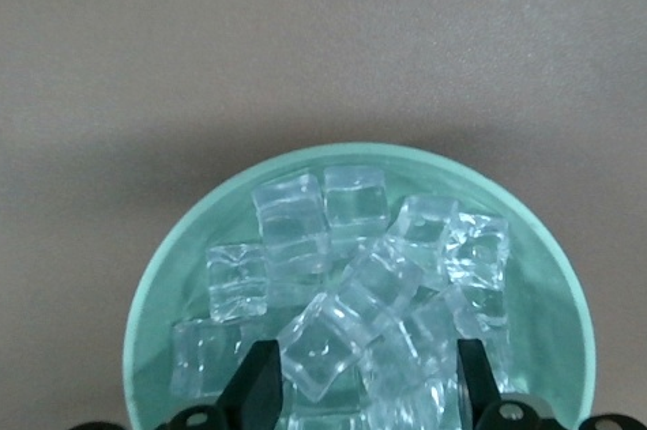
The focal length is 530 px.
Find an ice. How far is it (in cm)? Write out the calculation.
Pixel: (294, 232)
Opposite edges: (260, 234), (324, 220)
Size in the image = √((324 - 260)² + (234 - 220)²) = 66 px
Physical size ≈ 2.1 cm
Distance from the camera = focal length · physical size / size in the image = 530 · 2.1 / 66 = 16.9 cm
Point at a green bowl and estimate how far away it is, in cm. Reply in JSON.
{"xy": [545, 304], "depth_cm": 16.4}
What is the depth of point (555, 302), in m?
0.160
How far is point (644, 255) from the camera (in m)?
0.206
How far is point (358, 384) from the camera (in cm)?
17.7
